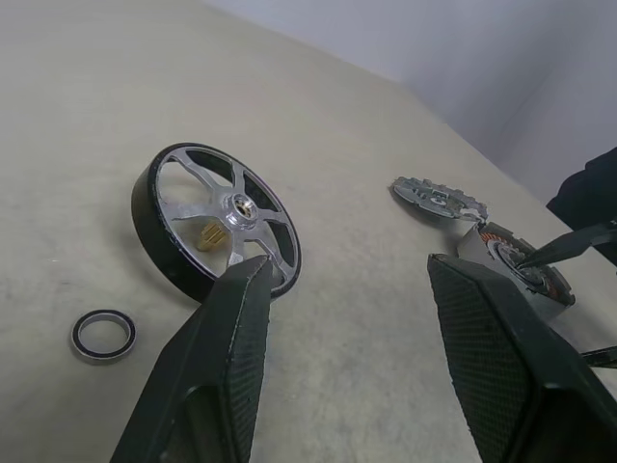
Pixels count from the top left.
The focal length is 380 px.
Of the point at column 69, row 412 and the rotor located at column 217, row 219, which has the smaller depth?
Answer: The point at column 69, row 412
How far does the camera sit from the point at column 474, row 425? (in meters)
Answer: 0.075 meters
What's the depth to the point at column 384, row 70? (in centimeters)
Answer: 86.8 centimeters
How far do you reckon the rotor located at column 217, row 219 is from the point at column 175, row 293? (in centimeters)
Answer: 3.6 centimeters
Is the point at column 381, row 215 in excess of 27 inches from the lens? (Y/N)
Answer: N
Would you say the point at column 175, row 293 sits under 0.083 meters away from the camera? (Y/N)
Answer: N
